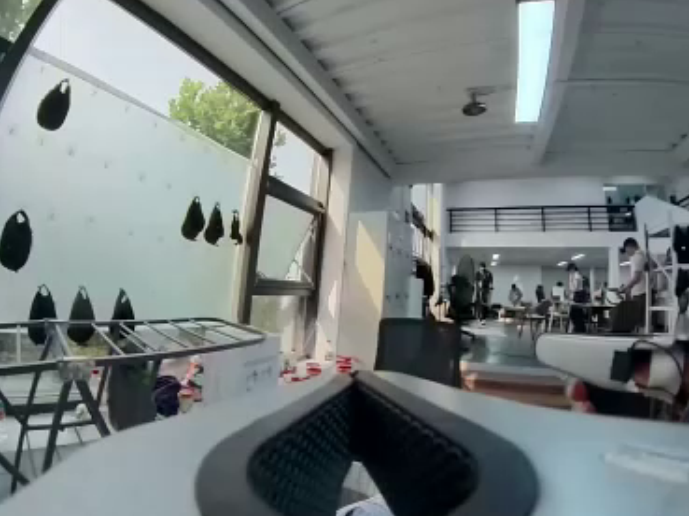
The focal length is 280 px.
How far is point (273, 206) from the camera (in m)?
2.36
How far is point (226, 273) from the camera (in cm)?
191.5
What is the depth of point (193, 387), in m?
1.36
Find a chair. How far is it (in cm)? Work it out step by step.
Position in the image: (419, 348)
Opposite edges: (377, 342), (462, 353)
Span in pixels = √((462 - 377)² + (353 - 342)²) = 86 px
True span ≈ 48.3 cm
Distance = focal length × true span / span in pixels = 280 × 48.3 / 86 = 157.3 cm
